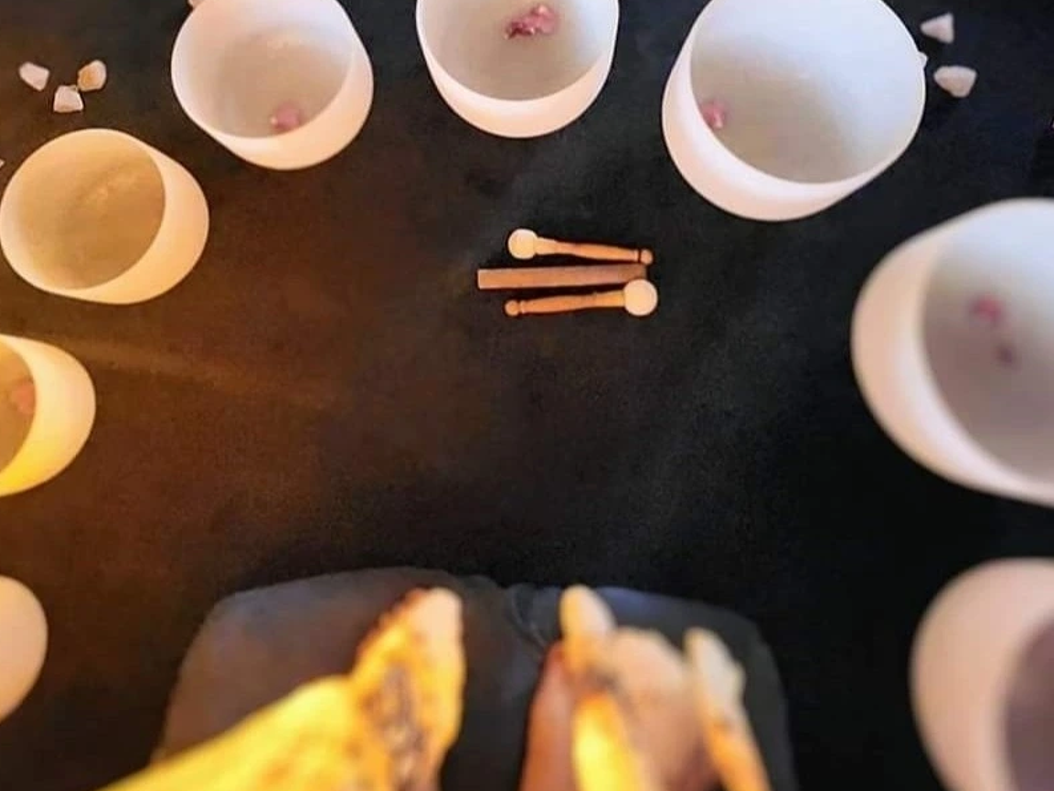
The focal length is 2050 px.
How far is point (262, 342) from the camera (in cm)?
218.2
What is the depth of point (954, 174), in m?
2.24
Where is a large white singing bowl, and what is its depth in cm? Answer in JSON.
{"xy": [1037, 355], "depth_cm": 204.4}
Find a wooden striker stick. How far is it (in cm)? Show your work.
Location: (564, 275)
Edge pixels: (479, 281), (646, 271)
Span in pixels = sqrt((646 - 479)**2 + (281 - 271)**2) = 167 px
True span ~ 18.0 cm
Distance from the camera = focal length * true span / span in pixels = 2050 * 18.0 / 167 = 221.0 cm
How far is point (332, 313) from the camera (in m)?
2.19
